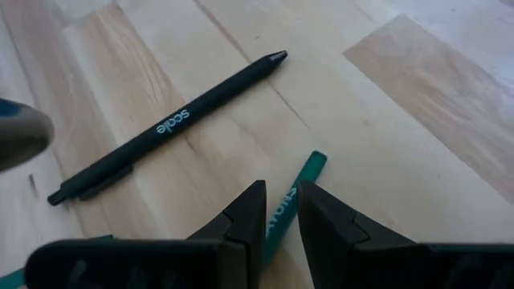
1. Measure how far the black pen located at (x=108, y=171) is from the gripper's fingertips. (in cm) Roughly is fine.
9 cm
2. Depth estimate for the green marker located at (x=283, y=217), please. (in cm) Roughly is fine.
11 cm
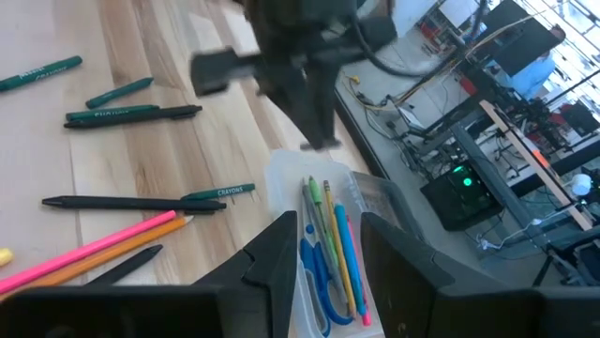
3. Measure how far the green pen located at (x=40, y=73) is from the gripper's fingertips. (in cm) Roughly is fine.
31 cm
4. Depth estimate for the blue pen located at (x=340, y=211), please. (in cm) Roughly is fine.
39 cm
